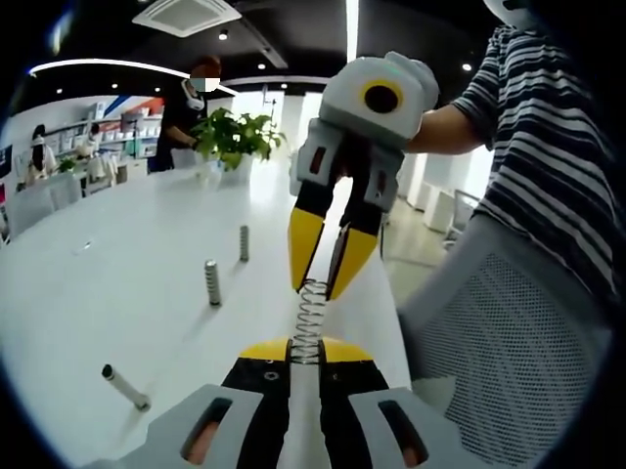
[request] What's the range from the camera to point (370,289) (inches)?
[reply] 11.1 inches
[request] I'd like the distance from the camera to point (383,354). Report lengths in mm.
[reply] 183 millimeters
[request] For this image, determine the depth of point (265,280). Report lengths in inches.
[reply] 10.7 inches
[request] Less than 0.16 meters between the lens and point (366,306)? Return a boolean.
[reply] false
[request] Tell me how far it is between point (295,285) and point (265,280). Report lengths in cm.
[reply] 16.3 centimeters
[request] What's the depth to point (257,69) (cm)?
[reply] 351.8 centimeters
